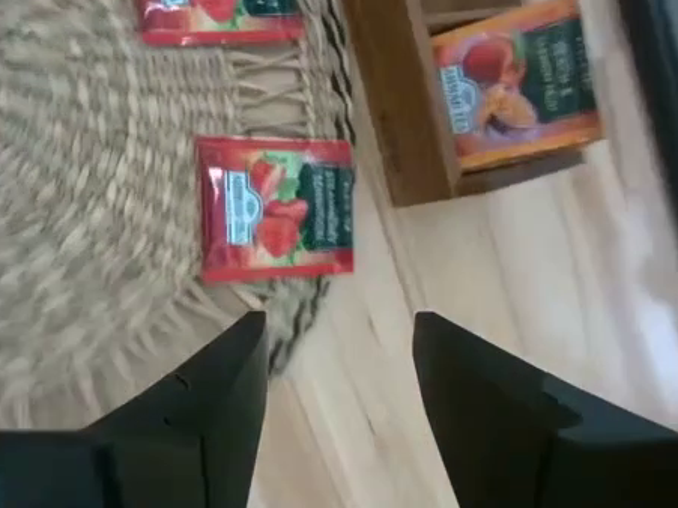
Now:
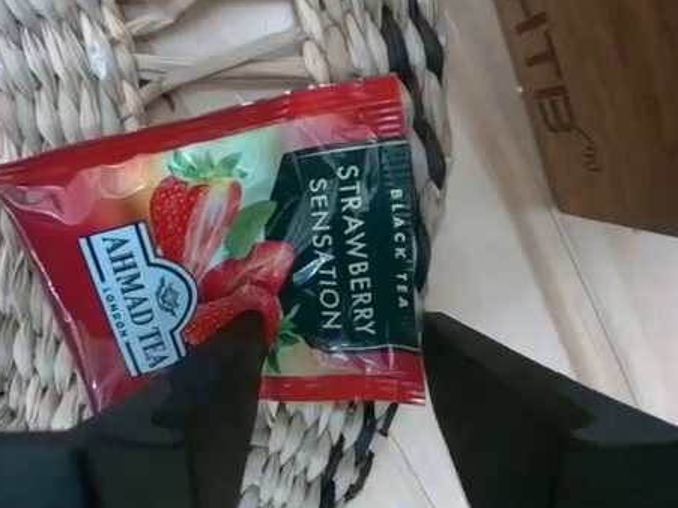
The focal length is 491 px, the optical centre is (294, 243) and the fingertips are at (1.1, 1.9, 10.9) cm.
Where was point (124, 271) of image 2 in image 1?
[236, 188]
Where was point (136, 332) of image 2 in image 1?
[234, 220]
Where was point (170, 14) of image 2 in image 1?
[257, 101]
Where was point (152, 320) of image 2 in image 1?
[242, 215]
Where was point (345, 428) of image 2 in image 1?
[308, 292]
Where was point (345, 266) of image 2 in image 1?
[321, 211]
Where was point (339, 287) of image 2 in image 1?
[323, 221]
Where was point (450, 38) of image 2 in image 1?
[358, 132]
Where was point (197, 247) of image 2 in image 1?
[266, 188]
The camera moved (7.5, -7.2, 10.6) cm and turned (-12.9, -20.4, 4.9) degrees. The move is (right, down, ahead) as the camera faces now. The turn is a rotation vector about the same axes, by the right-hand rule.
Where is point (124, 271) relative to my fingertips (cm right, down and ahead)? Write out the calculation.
Same point in image 1: (236, 188)
Lens distortion: small
Without the rotation = (236, 188) rotated by (12.9, 20.4, -4.9) degrees = (406, 65)
Shift in x = 406 - 124 = 282 px
Pixels from centre = 406 - 294 = 112 px
Depth = (focal length × move right - pixels from centre × move ahead) / shift = (491 × 7.5 - 112 × 10.6) / 282 = (3682.5 - 1187.2) / 282 = 2495.3 / 282 = 8.8 cm
Right of the camera = (x - centre x) × depth / focal length = (124 - 294) × 8.8 / 491 = -3.0 cm
Down from the camera = (y - centre y) × depth / focal length = (271 - 243) × 8.8 / 491 = 0.5 cm
From the fingertips = (right, down, depth) - fingertips = (-3.0, 0.5, 8.8) - (1.1, 1.9, 10.9) = (-4.1, -1.4, -2.1) cm
Is that point where the fingertips would close? no
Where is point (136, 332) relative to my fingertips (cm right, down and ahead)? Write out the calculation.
Same point in image 1: (234, 220)
Lens distortion: small
Without the rotation = (234, 220) rotated by (12.9, 20.4, -4.9) degrees = (406, 101)
Shift in x = 406 - 136 = 270 px
Pixels from centre = 406 - 294 = 112 px
Depth = (focal length × move right - pixels from centre × move ahead) / shift = (491 × 7.5 - 112 × 10.6) / 270 = (3682.5 - 1187.2) / 270 = 2495.3 / 270 = 9.2 cm
Right of the camera = (x - centre x) × depth / focal length = (136 - 294) × 9.2 / 491 = -3.0 cm
Down from the camera = (y - centre y) × depth / focal length = (332 - 243) × 9.2 / 491 = 1.7 cm
From the fingertips = (right, down, depth) - fingertips = (-3.0, 1.7, 9.2) - (1.1, 1.9, 10.9) = (-4.1, -0.2, -1.7) cm
Is that point where the fingertips would close? maybe
